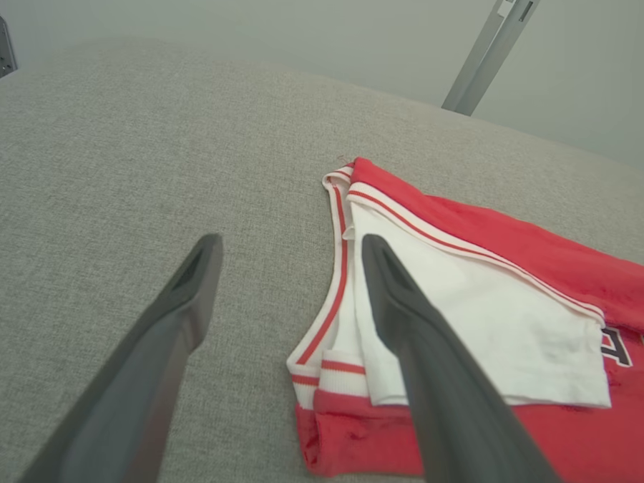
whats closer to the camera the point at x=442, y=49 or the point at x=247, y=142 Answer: the point at x=247, y=142
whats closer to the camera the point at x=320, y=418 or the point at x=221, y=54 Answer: the point at x=320, y=418
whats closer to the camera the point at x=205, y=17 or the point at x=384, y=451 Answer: the point at x=384, y=451
